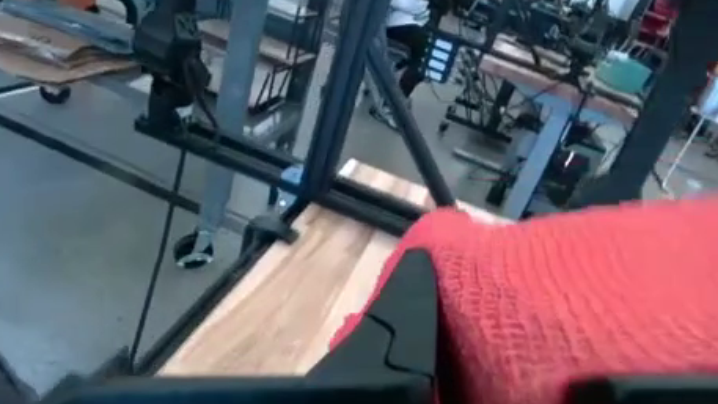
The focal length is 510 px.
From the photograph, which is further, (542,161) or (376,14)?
(542,161)

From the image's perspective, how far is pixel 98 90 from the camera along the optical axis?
8.431ft

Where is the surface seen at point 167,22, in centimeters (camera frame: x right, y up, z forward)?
(-24.7, 23.2, 66.1)

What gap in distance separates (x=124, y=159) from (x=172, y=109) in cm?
155.5

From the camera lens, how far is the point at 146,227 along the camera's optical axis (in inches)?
70.17

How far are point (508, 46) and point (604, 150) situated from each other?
0.740 metres

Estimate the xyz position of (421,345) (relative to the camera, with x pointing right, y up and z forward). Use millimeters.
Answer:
(8, -18, 66)

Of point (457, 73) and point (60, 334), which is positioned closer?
point (60, 334)

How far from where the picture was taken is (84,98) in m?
2.462

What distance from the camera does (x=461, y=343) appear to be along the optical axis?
7.5cm

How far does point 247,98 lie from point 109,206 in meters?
0.746

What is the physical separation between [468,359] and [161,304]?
1556 mm

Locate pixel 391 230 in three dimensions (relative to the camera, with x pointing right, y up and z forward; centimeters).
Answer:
(4.6, -3.8, 69.0)

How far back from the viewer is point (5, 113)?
213.6 cm

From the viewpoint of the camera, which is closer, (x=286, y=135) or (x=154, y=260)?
(x=154, y=260)

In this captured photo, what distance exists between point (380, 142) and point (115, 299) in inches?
74.08

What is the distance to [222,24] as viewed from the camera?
1.816m

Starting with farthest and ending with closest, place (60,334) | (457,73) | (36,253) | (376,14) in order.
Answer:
(457,73) → (36,253) → (60,334) → (376,14)

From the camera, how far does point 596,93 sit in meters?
2.005

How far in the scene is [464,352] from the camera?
0.074 metres

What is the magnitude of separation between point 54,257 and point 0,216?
258mm

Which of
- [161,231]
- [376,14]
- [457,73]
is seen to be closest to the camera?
[376,14]

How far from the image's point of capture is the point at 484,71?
6.600 feet
